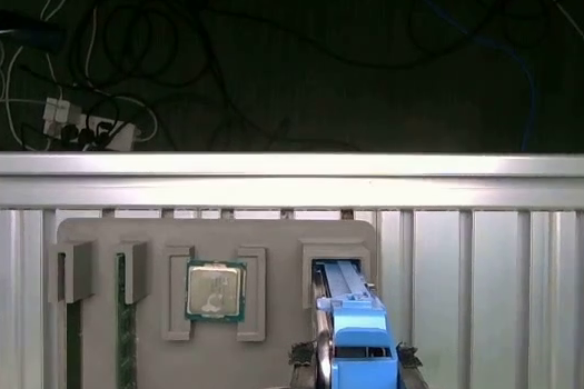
For a two-finger grasp, how wide is the chip (millimetres)? No need to be exact. Return JSON.
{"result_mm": 36}
How far away from the viewer does the grey holder sit (millimetres)? No need to be exact. Return JSON.
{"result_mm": 283}
Is the memory sticks nearer to the camera than the disk, or the other way round? Return JSON.
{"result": "disk"}
